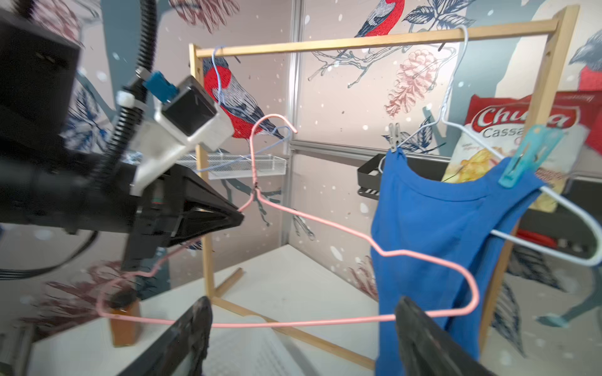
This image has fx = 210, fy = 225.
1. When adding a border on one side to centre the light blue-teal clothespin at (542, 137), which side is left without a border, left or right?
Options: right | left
left
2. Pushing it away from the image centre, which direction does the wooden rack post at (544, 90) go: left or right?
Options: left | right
right
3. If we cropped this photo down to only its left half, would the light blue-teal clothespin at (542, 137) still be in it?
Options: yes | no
no
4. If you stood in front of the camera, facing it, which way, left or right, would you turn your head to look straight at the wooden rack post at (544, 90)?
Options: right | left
left
